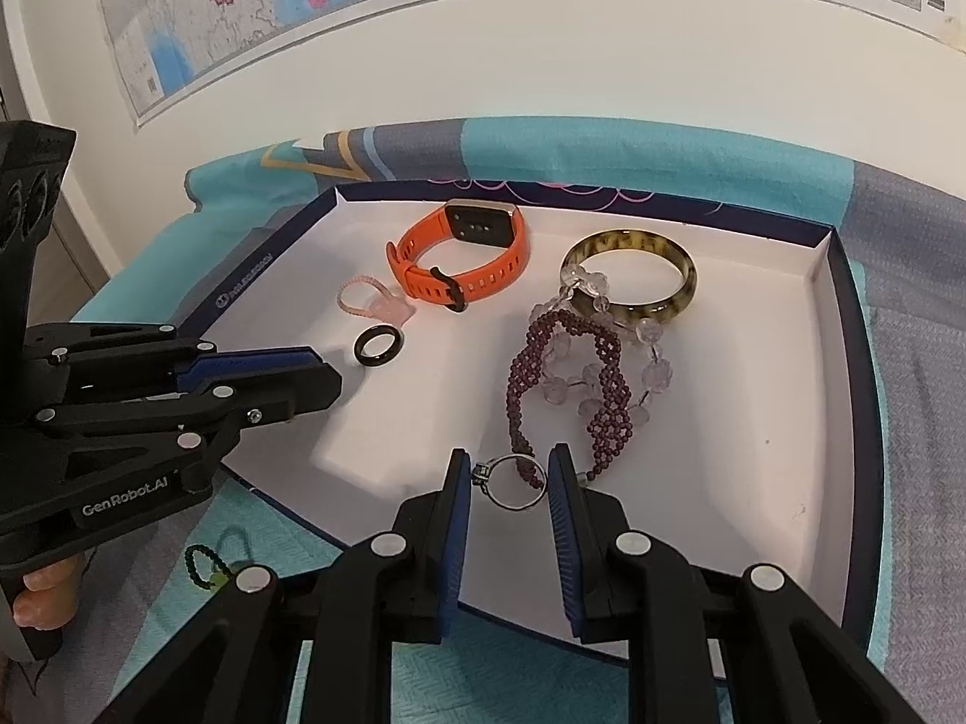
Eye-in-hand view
| width (the orange watch) (centimeters) | 6.7 |
| the orange watch camera range (centimeters) | 22.3 |
